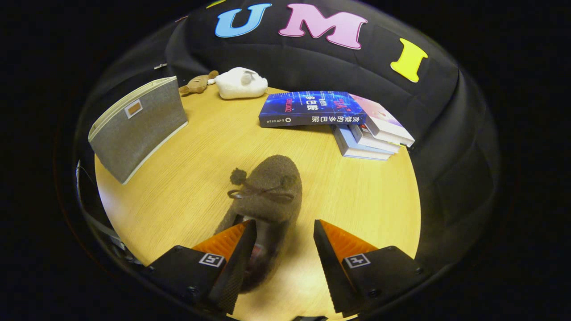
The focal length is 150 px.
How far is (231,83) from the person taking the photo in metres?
0.370

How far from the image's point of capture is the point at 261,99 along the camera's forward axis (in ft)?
1.545

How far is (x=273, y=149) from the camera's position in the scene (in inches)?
12.23

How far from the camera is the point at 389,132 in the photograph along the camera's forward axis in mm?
274

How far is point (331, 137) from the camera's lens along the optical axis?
1.216 ft

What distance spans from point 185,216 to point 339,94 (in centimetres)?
51.3

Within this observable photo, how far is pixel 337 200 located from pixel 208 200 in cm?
22.4

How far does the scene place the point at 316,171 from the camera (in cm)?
28.5

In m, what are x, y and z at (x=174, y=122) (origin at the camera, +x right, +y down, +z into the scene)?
(-0.294, -0.129, 0.273)

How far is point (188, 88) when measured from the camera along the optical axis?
425mm

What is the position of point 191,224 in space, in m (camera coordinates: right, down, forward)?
(-0.157, 0.107, 0.179)

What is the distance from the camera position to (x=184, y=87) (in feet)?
1.374

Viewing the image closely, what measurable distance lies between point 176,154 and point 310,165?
0.303 m

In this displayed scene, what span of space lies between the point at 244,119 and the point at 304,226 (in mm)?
342

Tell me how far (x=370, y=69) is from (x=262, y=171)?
637 millimetres

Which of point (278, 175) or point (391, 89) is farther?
point (391, 89)

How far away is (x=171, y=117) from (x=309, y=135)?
0.364 meters

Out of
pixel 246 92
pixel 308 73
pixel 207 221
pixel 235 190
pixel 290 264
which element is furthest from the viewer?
pixel 308 73

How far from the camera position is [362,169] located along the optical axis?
30.6 centimetres

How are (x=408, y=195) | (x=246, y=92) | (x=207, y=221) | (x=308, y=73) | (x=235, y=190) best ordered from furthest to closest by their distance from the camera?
(x=308, y=73) > (x=246, y=92) > (x=408, y=195) > (x=235, y=190) > (x=207, y=221)

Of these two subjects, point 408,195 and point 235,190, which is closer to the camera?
point 235,190

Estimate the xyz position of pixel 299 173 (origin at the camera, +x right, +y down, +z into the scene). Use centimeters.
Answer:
(2.0, 1.5, 27.8)

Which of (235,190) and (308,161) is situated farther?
(308,161)
